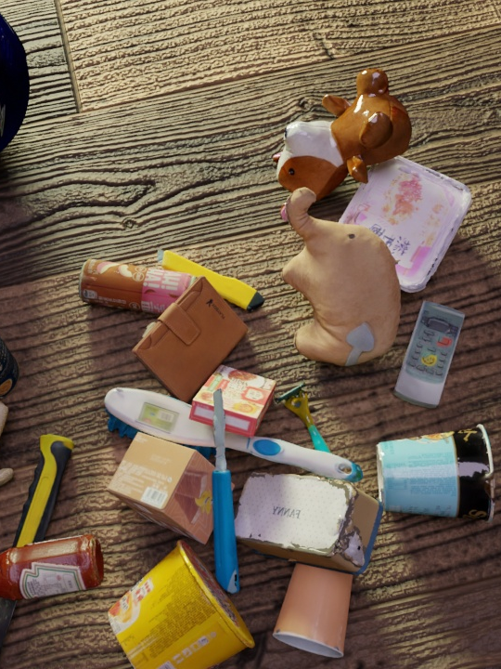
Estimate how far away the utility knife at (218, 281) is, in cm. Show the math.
Edges: (157, 252), (262, 305)
True size parallel to the image plane ≈ 15.4 cm
Size in pixels = √((262 − 157)² + (305 − 252)²) = 118 px
Focal length ≈ 850 px
Depth = focal length × true size ÷ size in pixels = 850 × 15.4 ÷ 118 = 110.9 cm
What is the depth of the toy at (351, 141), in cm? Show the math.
Edges: (280, 184), (400, 102)
True size parallel to the image plane ≈ 18.9 cm
Size in pixels = √((400 − 280)² + (184 − 102)²) = 145 px
Depth = focal length × true size ÷ size in pixels = 850 × 18.9 ÷ 145 = 110.8 cm
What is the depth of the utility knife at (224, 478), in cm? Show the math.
Edges: (214, 392), (228, 592)
True size parallel to the image plane ≈ 22.0 cm
Size in pixels = √((228 − 214)² + (592 − 392)²) = 200 px
Depth = focal length × true size ÷ size in pixels = 850 × 22.0 ÷ 200 = 93.5 cm
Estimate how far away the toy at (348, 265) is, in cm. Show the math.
Edges: (307, 187), (341, 365)
True size parallel to the image plane ≈ 22.0 cm
Size in pixels = √((341 − 307)² + (365 − 187)²) = 181 px
Depth = focal length × true size ÷ size in pixels = 850 × 22.0 ÷ 181 = 103.3 cm
